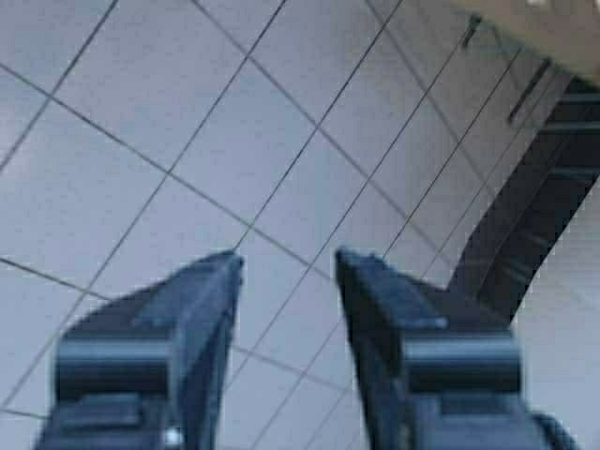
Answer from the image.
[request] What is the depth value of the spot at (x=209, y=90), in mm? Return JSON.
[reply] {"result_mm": 1209}
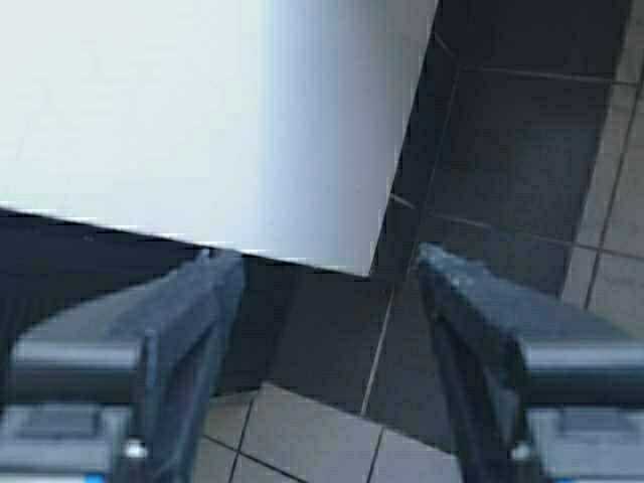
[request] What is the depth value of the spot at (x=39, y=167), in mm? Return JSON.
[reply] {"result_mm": 462}
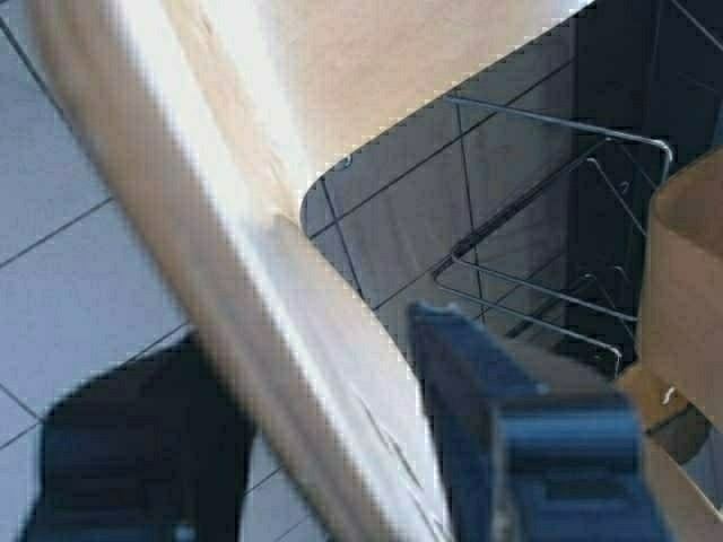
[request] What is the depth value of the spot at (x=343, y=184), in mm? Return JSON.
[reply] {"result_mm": 1231}
